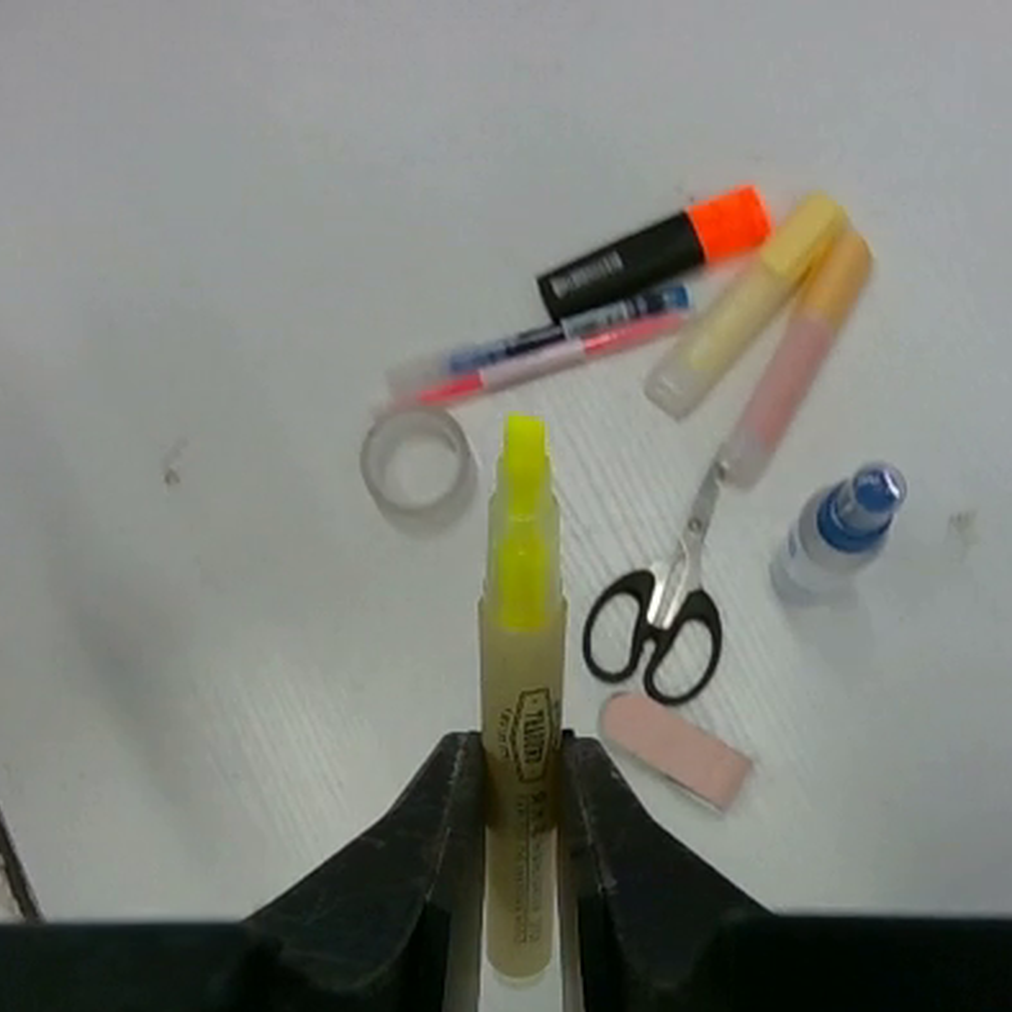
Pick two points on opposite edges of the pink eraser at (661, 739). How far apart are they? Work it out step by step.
Actual size ≈ 6.4 cm
Edges: (604, 705), (741, 787)
Size in the image = √((741 - 604)² + (787 - 705)²) = 160 px
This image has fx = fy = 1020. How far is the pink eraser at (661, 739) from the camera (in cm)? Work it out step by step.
Depth = focal length · actual size / size in the image = 1020 · 6.4 / 160 = 40.8 cm
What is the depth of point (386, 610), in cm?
45.4
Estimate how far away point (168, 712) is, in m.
0.459
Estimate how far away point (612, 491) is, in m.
0.451
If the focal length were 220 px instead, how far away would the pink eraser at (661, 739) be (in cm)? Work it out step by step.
Depth = focal length · actual size / size in the image = 220 · 6.4 / 160 = 8.8 cm
